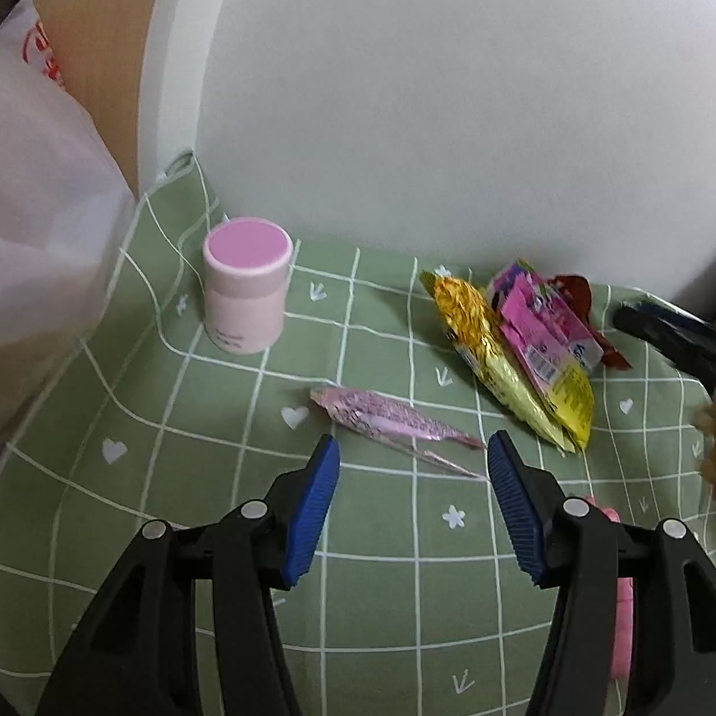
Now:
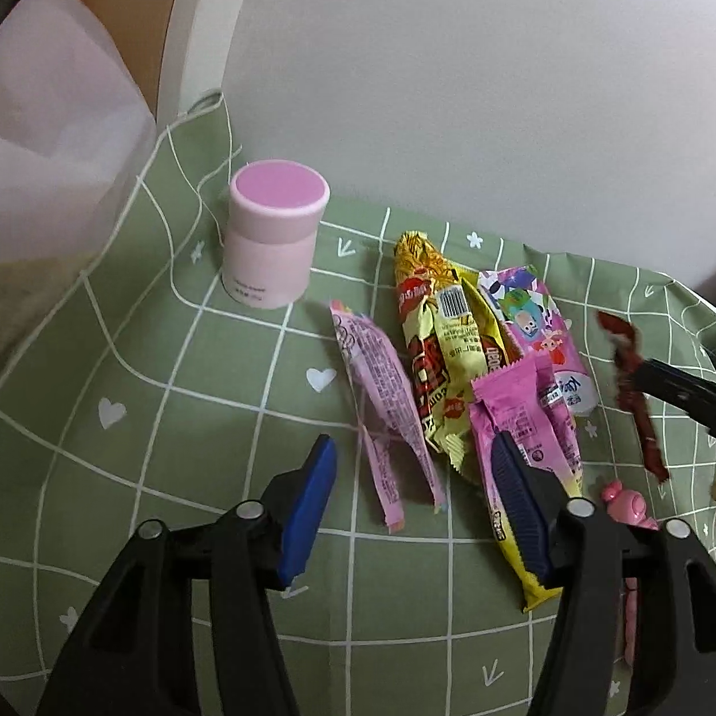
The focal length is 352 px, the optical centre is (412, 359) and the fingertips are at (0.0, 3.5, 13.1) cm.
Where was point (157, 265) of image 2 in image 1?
[145, 323]
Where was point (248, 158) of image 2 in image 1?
[224, 211]
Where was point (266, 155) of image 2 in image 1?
[238, 209]
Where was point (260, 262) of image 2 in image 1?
[236, 314]
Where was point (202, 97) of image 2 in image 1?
[177, 156]
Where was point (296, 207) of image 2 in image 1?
[263, 265]
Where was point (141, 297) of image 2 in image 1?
[133, 350]
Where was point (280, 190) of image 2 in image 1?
[248, 250]
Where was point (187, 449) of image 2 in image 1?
[181, 480]
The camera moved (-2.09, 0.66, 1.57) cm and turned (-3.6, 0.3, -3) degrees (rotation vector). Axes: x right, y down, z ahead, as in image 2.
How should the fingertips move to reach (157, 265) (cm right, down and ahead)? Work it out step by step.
Match in image 1: (145, 323)
Lens distortion: too large to triangulate
Estimated depth ≈ 11.9 cm
Right of the camera ≈ -11.0 cm
Down from the camera ≈ -4.1 cm
Offset = (right, down, depth) − fingertips = (-11.0, -4.1, 11.9) − (0.0, 3.5, 13.1) = (-11.0, -7.6, -1.2) cm
Between the fingers? no
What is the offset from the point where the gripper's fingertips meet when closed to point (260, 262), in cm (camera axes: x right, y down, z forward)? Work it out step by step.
Match in image 1: (236, 314)
Lens distortion: too large to triangulate
Estimated depth ≈ 15.4 cm
Right of the camera ≈ -7.4 cm
Down from the camera ≈ -4.7 cm
Offset = (right, down, depth) − fingertips = (-7.4, -4.7, 15.4) − (0.0, 3.5, 13.1) = (-7.4, -8.2, 2.3) cm
Between the fingers? no
